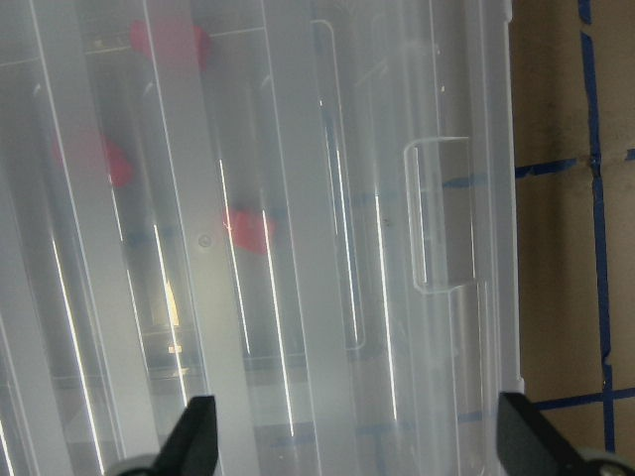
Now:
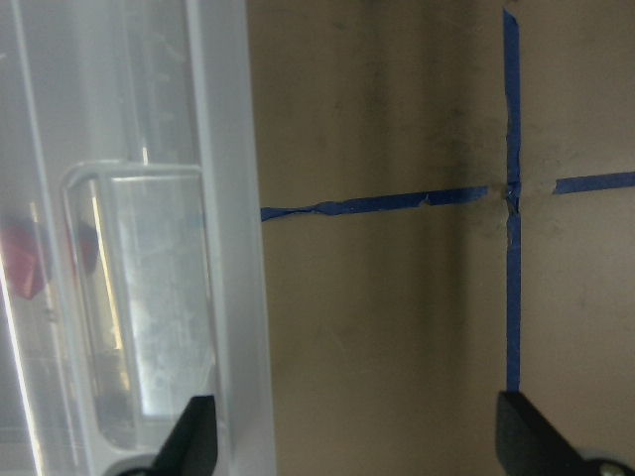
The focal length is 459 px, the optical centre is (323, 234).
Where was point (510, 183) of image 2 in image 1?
[593, 155]
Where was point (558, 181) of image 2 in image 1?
[628, 151]
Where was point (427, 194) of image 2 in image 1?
[531, 167]
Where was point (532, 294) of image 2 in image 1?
[614, 237]
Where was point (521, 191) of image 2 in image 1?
[601, 160]
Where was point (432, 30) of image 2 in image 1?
[530, 49]
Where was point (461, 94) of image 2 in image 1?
[554, 93]
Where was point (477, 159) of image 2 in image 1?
[567, 138]
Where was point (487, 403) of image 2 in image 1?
[584, 324]
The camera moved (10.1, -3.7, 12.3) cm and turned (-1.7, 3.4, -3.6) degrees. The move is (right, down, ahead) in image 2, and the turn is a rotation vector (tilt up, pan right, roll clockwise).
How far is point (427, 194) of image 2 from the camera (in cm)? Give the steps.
Match in image 1: (531, 167)
Lens distortion: small
With the camera's turn undone = (531, 167) rotated by (1.7, -3.4, 3.6) degrees = (504, 167)
Disparity in x = 504 - 427 = 77 px
Pixels from centre = 504 - 323 = 181 px
Depth = (focal length × move right - pixels from centre × move ahead) / disparity = (459 × 10.1 - 181 × 12.3) / 77 = (4635.9 - 2226.3) / 77 = 2409.6 / 77 = 31.3 cm
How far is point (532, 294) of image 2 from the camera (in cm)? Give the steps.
Match in image 1: (614, 237)
Lens distortion: small
With the camera's turn undone = (614, 237) rotated by (1.7, -3.4, 3.6) degrees = (577, 240)
Disparity in y = 240 - 294 = -54 px
Pixels from centre = 240 - 234 = 6 px
Depth = (focal length × move down - pixels from centre × move ahead) / disparity = (459 × (-3.7) - 6 × 12.3) / (-54) = (-1698.3 - 73.8) / (-54) = -1772.1 / (-54) = 32.8 cm
